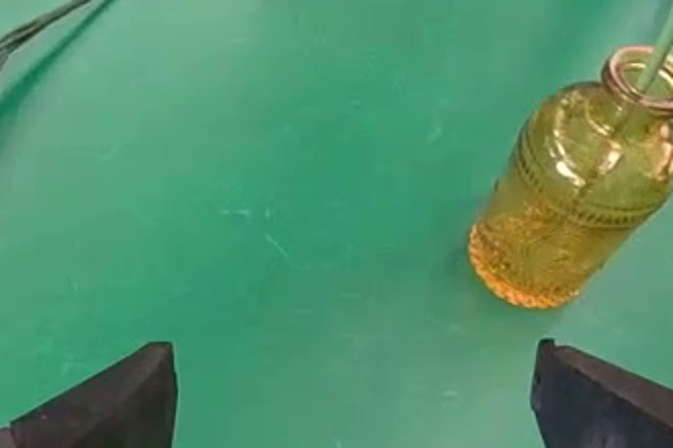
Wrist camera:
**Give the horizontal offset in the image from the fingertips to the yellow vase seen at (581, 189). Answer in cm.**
Estimate: 10.0 cm to the right.

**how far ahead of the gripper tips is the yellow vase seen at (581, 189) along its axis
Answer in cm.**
Looks like 15.7 cm.

